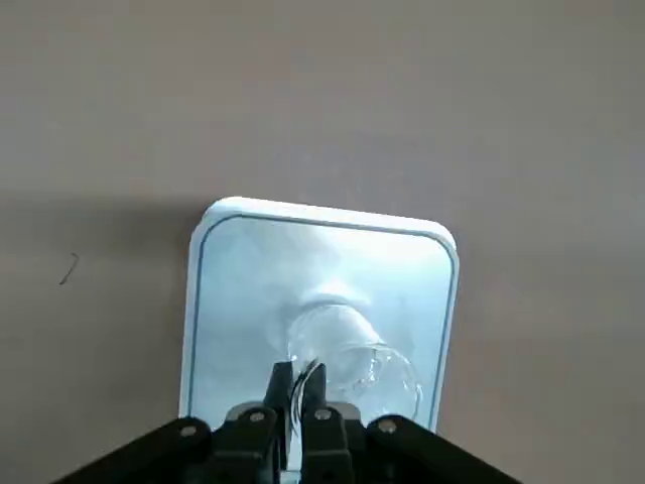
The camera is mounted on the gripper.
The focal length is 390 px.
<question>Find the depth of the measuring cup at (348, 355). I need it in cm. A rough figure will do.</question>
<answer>20 cm.</answer>
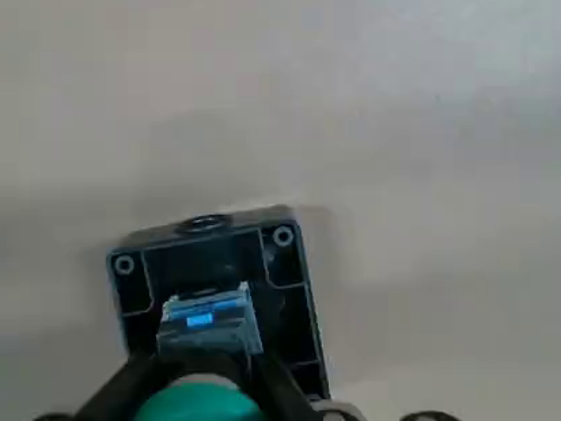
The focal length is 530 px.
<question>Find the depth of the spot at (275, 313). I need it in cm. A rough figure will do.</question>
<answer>20 cm.</answer>
